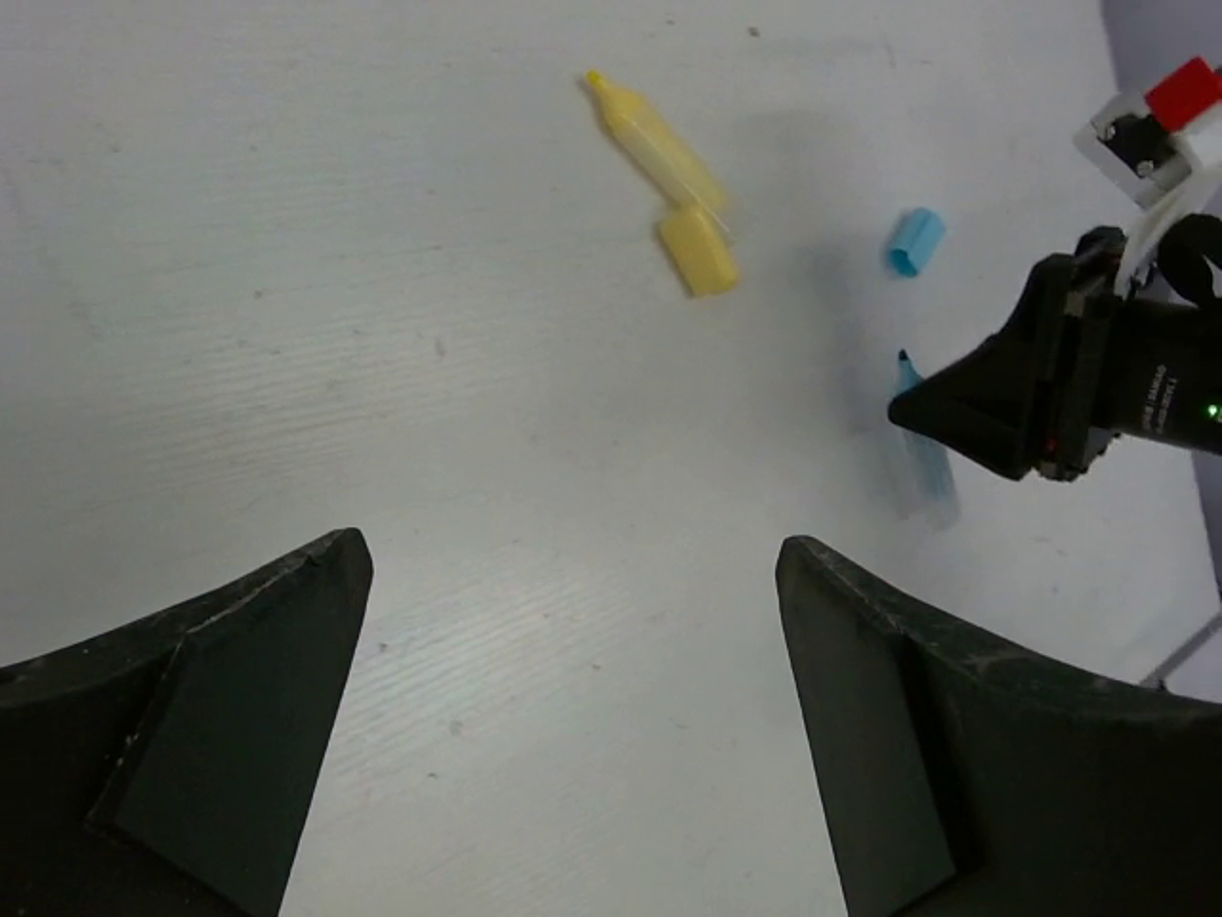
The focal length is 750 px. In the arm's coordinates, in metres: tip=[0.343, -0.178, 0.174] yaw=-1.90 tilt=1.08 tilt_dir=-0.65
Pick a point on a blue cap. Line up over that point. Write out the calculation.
Blue cap: at (915, 239)
Going straight down, the gripper lands at: (375, 546)
Gap right in the picture ≈ 0.297 m
Gap up in the picture ≈ 0.176 m
Picture right, in the arm's axes = (cos(yaw), sin(yaw)) = (cos(-1.90), sin(-1.90)) = (-0.323, -0.946)
Picture up, in the arm's axes = (-sin(yaw), cos(yaw)) = (0.946, -0.323)
Move = gap right × picture right + gap up × picture up = 0.297 × (-0.323, -0.946) + 0.176 × (0.946, -0.323) = (0.071, -0.338) m
New position = tip + move = (0.343, -0.178) + (0.071, -0.338) = (0.414, -0.516) m
Length of the move = √(0.071² + (-0.338)²) = 0.345 m
Lined up before the move (within 0.02 m)? 0.345 ≥ 0.02, so no
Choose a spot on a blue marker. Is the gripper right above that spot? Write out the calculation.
Blue marker: at (930, 472)
Going straight down, the gripper lands at: (375, 546)
Gap right in the picture ≈ 0.323 m
Gap up in the picture ≈ 0.043 m
Picture right, in the arm's axes = (cos(yaw), sin(yaw)) = (cos(-1.90), sin(-1.90)) = (-0.323, -0.946)
Picture up, in the arm's axes = (-sin(yaw), cos(yaw)) = (0.946, -0.323)
Move = gap right × picture right + gap up × picture up = 0.323 × (-0.323, -0.946) + 0.043 × (0.946, -0.323) = (-0.064, -0.319) m
New position = tip + move = (0.343, -0.178) + (-0.064, -0.319) = (0.279, -0.497) m
Length of the move = √((-0.064)² + (-0.319)²) = 0.325 m
Lined up (within 0.02 m)? 0.325 ≥ 0.02, so no
